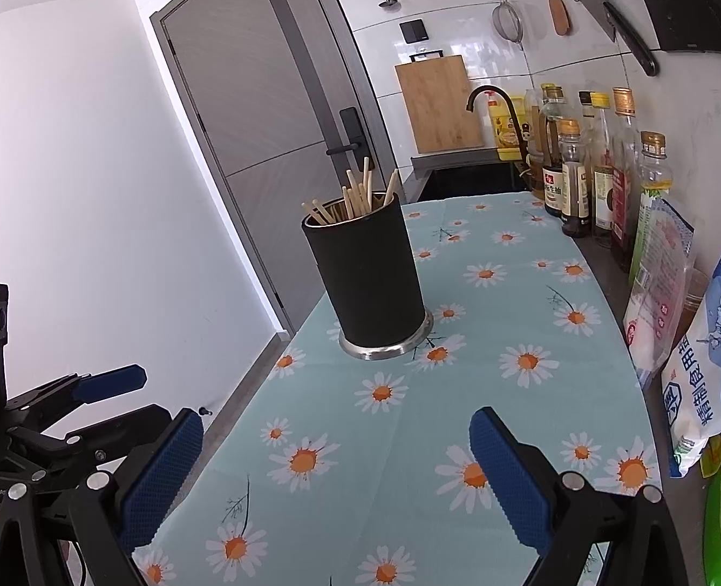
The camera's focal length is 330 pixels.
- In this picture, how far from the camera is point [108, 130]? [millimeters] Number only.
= 1024
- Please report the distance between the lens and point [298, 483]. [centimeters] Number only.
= 25.7
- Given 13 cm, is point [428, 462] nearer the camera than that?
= No.
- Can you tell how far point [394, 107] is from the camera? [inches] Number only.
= 45.1
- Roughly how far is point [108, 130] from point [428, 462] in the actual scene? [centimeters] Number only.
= 165.3
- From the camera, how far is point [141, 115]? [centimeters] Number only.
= 117.3
